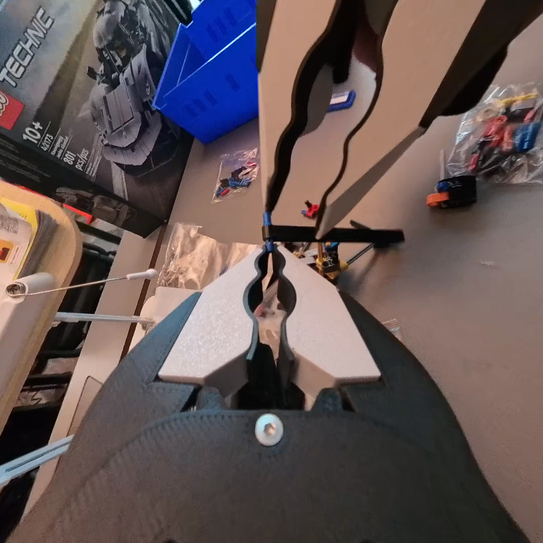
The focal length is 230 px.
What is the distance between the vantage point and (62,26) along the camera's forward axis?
1.006ft

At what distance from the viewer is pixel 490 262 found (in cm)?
16.7

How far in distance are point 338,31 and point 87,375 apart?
578mm

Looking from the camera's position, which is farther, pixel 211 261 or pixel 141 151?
pixel 141 151

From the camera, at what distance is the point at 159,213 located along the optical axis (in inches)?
16.87

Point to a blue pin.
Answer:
[268,246]

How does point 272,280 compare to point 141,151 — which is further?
point 141,151

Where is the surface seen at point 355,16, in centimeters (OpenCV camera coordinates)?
(3.5, -10.5, 9.4)

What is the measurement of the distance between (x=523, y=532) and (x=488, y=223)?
18.8 cm

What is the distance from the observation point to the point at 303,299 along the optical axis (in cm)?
9.0

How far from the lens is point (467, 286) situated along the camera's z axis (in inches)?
6.70

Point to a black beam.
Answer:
(338, 233)

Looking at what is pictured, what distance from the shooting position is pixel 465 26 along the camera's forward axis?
2.76 inches

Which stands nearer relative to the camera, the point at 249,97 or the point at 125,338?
the point at 249,97

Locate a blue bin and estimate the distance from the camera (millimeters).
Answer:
[217,88], 335 millimeters

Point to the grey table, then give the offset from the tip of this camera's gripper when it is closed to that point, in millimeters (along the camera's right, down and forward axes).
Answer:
(440, 323), offset (127, 55, 20)

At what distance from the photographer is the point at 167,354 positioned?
6.9 centimetres

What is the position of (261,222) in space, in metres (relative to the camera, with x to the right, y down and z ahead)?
(-0.013, -0.066, 0.305)

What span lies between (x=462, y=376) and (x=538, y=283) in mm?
79

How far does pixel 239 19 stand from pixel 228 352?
58.7cm

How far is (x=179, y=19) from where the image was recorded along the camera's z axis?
2255 mm
